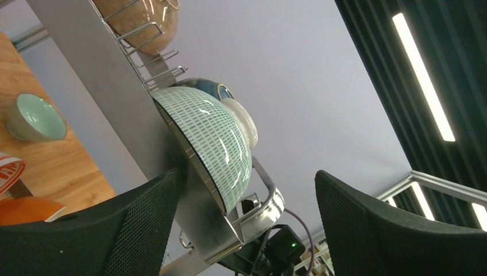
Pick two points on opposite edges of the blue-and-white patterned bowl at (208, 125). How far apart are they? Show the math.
Real span ≈ 8.7 cm
Edges: (182, 87), (245, 190)
Span in pixels = √((245 − 182)² + (190 − 87)²) = 121 px
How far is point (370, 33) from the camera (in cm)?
236.3
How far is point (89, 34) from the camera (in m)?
0.144
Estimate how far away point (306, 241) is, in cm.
89.5
